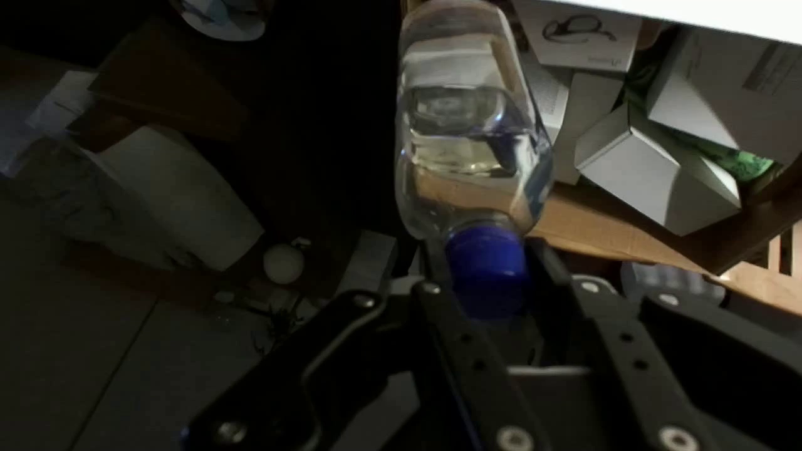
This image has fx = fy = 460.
Which vertical rule-of-thirds line is the white carton at (655,174) farther from: right or left?
A. left B. right
A. left

Should a centred tool travel towards or away from the right side of the frame to grab the white carton at (655,174)?
A. towards B. away from
A. towards

